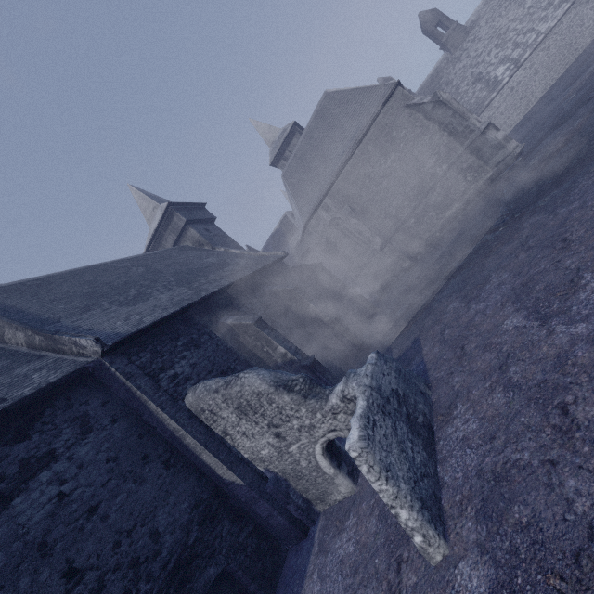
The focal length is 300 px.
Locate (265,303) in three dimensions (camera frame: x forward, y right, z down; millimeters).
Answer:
(14391, -1507, 292)

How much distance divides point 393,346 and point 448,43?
3223 cm

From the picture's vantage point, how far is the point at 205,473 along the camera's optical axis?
7.82 metres

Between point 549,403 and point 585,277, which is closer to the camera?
point 549,403

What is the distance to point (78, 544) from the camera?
5516 mm

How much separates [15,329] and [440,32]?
38803 mm

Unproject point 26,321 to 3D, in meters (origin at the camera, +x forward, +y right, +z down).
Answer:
(9.02, -8.22, 0.75)

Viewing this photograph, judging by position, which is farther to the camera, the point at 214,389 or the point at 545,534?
the point at 214,389

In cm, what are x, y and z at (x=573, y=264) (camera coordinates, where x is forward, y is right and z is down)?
(598, 556, -66)

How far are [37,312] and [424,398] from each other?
1184cm

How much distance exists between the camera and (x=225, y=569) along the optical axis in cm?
689

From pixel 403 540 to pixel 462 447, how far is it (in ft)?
5.83

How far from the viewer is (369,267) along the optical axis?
2144 cm

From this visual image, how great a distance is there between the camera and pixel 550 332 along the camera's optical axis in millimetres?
5199

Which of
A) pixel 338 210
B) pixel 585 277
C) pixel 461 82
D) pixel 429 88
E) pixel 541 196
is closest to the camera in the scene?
pixel 585 277

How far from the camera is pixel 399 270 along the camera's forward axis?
67.4ft

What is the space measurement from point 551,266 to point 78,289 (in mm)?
15224

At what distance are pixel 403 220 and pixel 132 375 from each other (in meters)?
17.5

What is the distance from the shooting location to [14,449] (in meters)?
5.97

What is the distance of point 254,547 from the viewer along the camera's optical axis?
726cm

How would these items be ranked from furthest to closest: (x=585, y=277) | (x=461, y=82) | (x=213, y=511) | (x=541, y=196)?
(x=461, y=82), (x=541, y=196), (x=213, y=511), (x=585, y=277)

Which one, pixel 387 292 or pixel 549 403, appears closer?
pixel 549 403

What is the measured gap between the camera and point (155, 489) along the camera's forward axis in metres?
6.88
